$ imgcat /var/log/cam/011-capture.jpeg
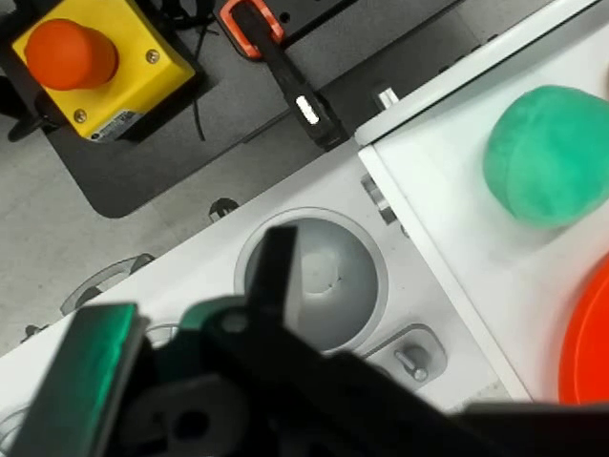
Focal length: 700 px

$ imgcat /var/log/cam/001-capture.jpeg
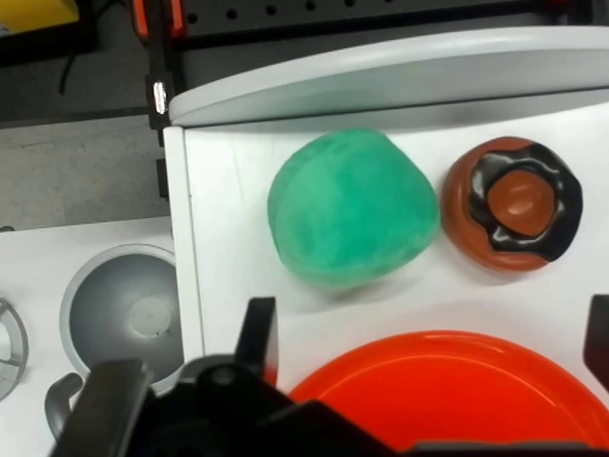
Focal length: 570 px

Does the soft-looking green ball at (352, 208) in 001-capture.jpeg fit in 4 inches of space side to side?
yes

